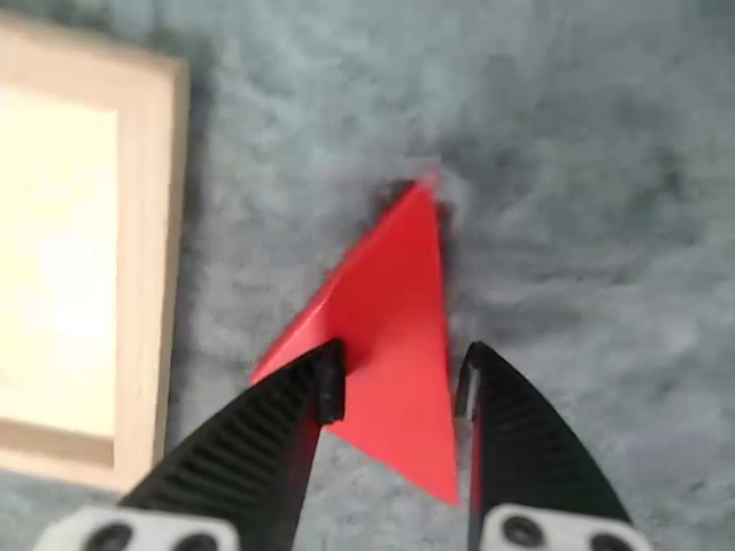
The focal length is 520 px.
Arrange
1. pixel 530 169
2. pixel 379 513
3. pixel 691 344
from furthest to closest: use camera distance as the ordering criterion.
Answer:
pixel 379 513 → pixel 691 344 → pixel 530 169

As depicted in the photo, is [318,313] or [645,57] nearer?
[645,57]

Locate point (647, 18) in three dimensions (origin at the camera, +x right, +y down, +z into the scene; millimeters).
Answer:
(48, -43, 88)

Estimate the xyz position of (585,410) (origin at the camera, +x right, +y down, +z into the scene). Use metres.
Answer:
(0.059, 0.037, 0.138)

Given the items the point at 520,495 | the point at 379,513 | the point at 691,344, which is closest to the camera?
the point at 520,495

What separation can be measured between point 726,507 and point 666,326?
0.081 metres

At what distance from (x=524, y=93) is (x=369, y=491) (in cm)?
12.6

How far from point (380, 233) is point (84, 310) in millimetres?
78

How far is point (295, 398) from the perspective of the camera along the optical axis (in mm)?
104

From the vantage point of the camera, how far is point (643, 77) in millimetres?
93

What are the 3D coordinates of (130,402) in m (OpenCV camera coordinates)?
(-0.060, 0.034, 0.136)

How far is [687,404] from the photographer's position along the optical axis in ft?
0.443

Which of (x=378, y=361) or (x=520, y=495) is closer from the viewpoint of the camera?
(x=520, y=495)

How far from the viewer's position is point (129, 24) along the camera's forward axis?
9.4cm

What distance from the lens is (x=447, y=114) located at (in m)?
0.099

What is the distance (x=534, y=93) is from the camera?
9.6 cm

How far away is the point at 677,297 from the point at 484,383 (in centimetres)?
4.9

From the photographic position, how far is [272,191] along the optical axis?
0.361 ft

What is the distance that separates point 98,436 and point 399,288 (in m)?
0.103

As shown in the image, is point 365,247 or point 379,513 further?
point 379,513

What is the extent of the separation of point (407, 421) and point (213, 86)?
0.306 feet

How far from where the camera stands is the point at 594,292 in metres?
0.118

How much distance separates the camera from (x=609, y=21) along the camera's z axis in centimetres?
8.9
